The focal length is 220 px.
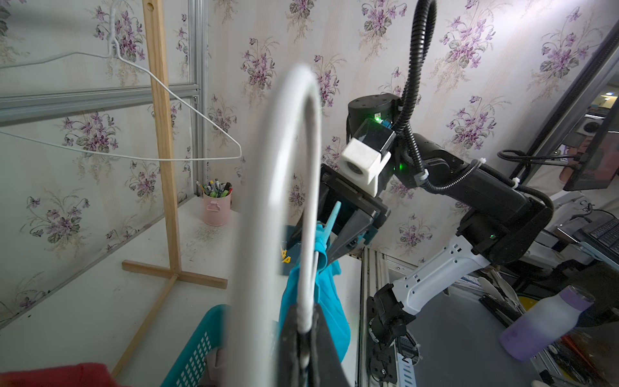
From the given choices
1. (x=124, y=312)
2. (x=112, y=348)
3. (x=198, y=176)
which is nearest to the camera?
(x=112, y=348)

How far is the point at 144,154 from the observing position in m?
0.659

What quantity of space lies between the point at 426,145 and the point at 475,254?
241 mm

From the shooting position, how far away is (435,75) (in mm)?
595

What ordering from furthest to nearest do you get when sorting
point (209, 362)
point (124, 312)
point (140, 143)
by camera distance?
point (140, 143) → point (124, 312) → point (209, 362)

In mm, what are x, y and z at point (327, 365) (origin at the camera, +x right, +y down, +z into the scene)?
(6, 46, 61)

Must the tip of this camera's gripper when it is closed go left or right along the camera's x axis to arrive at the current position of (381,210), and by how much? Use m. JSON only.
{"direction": "right", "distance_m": 0.091}

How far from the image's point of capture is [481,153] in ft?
2.091

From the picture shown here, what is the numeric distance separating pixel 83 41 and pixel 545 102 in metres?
1.080

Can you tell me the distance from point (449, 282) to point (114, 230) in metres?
0.879

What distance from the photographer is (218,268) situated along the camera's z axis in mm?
640

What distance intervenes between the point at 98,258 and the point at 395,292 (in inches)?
31.12

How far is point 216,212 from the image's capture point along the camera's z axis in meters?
0.744

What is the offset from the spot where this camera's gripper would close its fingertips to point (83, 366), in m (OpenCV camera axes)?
(-0.129, 0.046, 0.031)

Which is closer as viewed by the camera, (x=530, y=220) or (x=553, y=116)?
(x=530, y=220)

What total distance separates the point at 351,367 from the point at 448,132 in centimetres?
64.8

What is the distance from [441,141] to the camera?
65.4 cm

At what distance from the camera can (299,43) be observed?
64.7cm

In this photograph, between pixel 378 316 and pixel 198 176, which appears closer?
pixel 378 316

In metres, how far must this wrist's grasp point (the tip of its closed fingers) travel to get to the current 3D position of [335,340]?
0.078

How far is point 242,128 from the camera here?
80.4 cm

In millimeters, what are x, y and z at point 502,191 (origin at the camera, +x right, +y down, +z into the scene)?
(302, 1, 333)

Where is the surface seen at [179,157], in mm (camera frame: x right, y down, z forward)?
(-464, -115, 796)

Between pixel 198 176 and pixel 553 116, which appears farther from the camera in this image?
pixel 198 176

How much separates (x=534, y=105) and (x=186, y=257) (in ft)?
3.379

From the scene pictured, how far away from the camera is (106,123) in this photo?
0.534 m

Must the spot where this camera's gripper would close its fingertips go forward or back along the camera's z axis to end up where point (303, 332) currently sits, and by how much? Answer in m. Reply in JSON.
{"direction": "back", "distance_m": 0.018}
